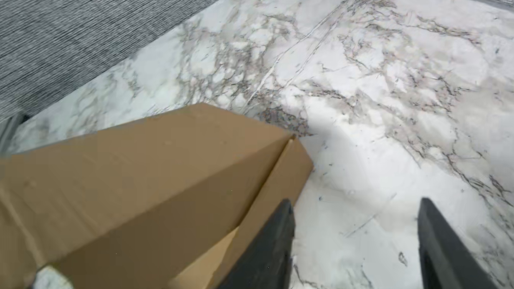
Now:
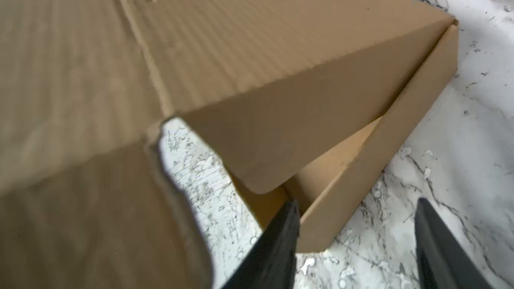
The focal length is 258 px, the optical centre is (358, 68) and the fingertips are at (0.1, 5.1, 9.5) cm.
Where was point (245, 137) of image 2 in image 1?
[103, 274]
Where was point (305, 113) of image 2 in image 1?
[160, 241]
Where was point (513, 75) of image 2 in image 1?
[348, 160]
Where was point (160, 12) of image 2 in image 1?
[38, 193]
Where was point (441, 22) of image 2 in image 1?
[280, 140]
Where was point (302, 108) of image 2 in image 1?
[156, 238]
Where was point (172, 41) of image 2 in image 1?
[47, 212]
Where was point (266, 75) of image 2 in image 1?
[123, 218]
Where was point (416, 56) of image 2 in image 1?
[262, 170]
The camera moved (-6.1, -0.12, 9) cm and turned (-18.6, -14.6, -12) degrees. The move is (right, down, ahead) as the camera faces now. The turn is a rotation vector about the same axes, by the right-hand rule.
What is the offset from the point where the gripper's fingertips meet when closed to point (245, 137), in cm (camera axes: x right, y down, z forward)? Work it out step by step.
In image 1: (103, 274)
Lens distortion: small
Without the rotation = (103, 274) rotated by (18.6, 14.6, 12) degrees = (213, 107)
Disparity in x = 213 - 245 = -32 px
Pixels from centre = 213 - 358 = -145 px
Depth = (focal length · move right - pixels from centre · move ahead) / disparity = (258 · (-6.1) - (-145) · 9) / (-32) = (-1573.8 - (-1305)) / (-32) = -268.8 / (-32) = 8.4 cm
Right of the camera ≈ -3.7 cm
Down from the camera ≈ 2.1 cm
From the fingertips = (right, down, depth) - fingertips = (-3.7, 2.1, 8.4) - (0.1, 5.1, 9.5) = (-3.8, -3.0, -1.1) cm
Between the fingers? no
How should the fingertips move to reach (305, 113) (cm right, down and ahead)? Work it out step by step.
In image 1: (160, 241)
Lens distortion: small
Without the rotation = (160, 241) rotated by (18.6, 14.6, 12) degrees = (248, 97)
Disparity in x = 248 - 305 = -57 px
Pixels from centre = 248 - 358 = -110 px
Depth = (focal length · move right - pixels from centre · move ahead) / disparity = (258 · (-6.1) - (-110) · 9) / (-57) = (-1573.8 - (-990)) / (-57) = -583.8 / (-57) = 10.2 cm
Right of the camera = (x - centre x) · depth / focal length = (305 - 358) · 10.2 / 258 = -2.1 cm
Down from the camera = (y - centre y) · depth / focal length = (113 - 68) · 10.2 / 258 = 1.8 cm
From the fingertips = (right, down, depth) - fingertips = (-2.1, 1.8, 10.2) - (0.1, 5.1, 9.5) = (-2.2, -3.3, 0.7) cm
Between the fingers? no
